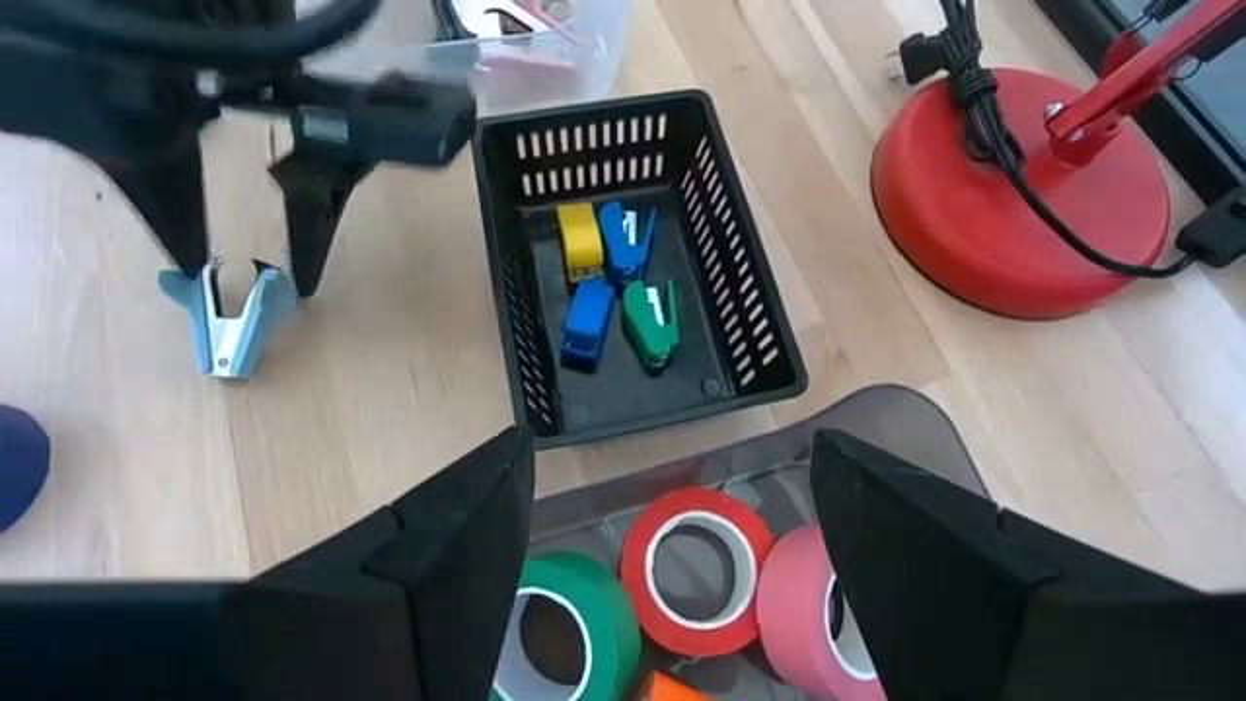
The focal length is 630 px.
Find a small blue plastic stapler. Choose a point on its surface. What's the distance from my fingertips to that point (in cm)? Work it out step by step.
Where the fingertips would meet: pixel (681, 455), depth ≈ 10.9 cm
Small blue plastic stapler: pixel (586, 324), depth ≈ 28.1 cm
Forward = object depth − fingertip depth = 28.1 − 10.9 = 17.2 cm
Right of the fingertips ≈ -2.5 cm
Down from the fingertips ≈ -2.9 cm
Straight-line distance = √(forward² + right² + down²) = √(17.2² + (-2.5)² + (-2.9)²) = 17.6 cm
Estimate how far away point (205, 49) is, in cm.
16.1
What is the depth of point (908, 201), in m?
0.322
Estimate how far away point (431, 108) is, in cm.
21.8
